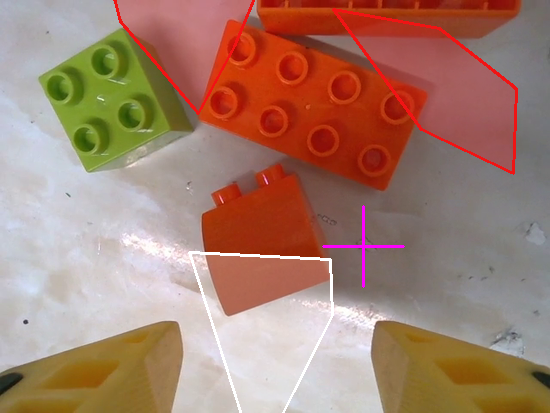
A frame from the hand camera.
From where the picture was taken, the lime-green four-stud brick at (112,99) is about ten centimetres away.
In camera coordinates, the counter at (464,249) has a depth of eleven centimetres.
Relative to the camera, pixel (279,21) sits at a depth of nine centimetres.
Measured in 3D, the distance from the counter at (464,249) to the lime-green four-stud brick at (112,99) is twelve centimetres.
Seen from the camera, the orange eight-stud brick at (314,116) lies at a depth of ten centimetres.
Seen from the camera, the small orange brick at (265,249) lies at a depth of ten centimetres.
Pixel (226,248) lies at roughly ten centimetres from the camera.
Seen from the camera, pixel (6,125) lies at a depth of twelve centimetres.
